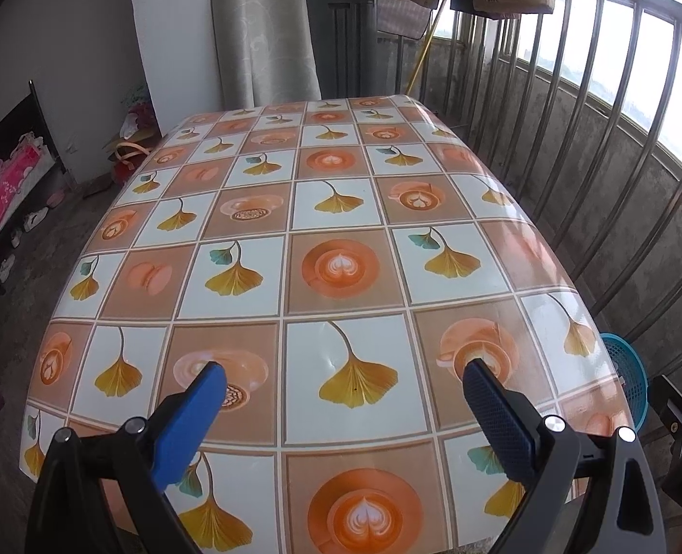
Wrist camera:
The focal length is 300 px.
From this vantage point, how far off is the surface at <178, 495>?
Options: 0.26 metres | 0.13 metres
0.13 metres
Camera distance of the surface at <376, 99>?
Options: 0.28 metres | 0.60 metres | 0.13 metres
0.60 metres
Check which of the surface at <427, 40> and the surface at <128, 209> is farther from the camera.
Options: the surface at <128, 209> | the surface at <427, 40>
the surface at <427, 40>
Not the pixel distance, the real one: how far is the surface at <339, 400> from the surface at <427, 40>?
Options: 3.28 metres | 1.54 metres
1.54 metres
